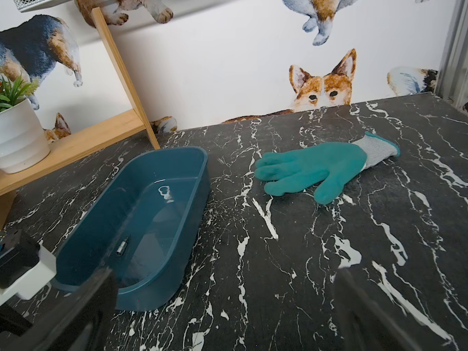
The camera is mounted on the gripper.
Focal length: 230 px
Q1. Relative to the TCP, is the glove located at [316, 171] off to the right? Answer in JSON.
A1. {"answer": true}

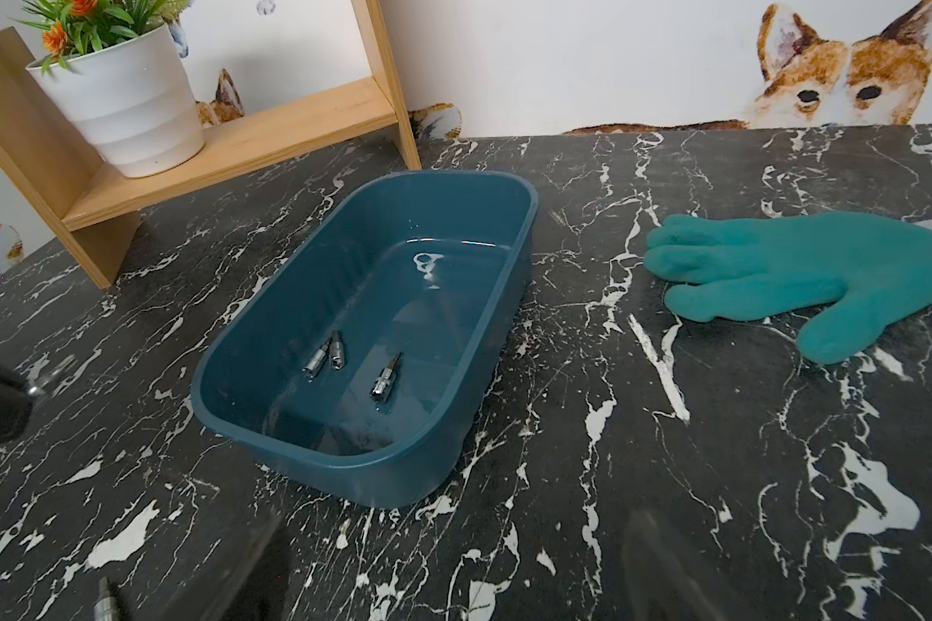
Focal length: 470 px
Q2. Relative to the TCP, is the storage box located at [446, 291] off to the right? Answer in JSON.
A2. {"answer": false}

